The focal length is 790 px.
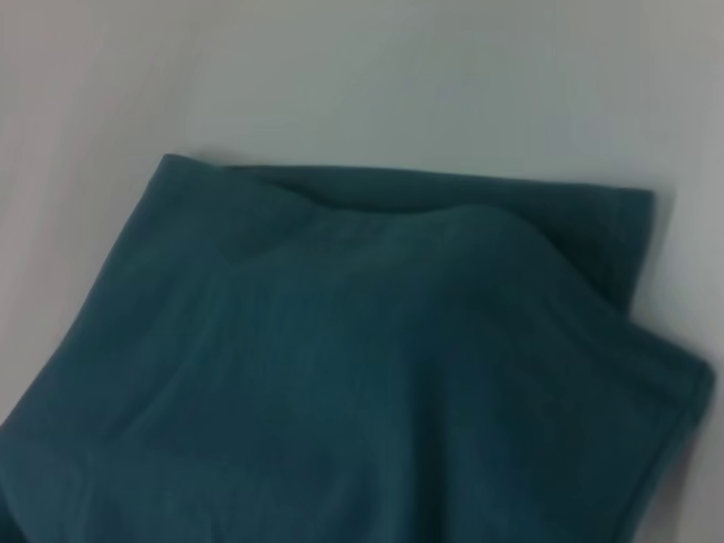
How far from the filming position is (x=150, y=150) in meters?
0.43

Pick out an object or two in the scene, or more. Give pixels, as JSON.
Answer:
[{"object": "shirt", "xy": [352, 389]}]

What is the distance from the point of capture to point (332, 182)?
339 mm

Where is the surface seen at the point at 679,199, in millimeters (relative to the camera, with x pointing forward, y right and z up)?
(261, 105, 24)

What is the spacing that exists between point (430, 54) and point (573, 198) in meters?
0.10

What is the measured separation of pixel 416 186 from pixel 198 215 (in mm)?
106

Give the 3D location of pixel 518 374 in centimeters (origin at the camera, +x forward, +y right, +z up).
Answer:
(24.3, 4.8, -3.2)

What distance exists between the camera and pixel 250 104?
0.40 m

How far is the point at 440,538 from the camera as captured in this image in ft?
0.76

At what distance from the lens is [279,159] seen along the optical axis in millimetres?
371

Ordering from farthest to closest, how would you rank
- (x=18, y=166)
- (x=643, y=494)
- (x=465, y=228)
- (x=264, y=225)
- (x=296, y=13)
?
(x=18, y=166), (x=296, y=13), (x=264, y=225), (x=465, y=228), (x=643, y=494)

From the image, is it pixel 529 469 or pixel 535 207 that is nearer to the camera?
pixel 529 469

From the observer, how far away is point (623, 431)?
9.26 inches

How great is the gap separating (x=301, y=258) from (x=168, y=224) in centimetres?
9.2

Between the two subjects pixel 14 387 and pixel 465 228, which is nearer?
pixel 465 228

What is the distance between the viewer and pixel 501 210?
0.28m

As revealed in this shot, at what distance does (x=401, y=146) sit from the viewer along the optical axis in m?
0.33

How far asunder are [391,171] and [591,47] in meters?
0.09
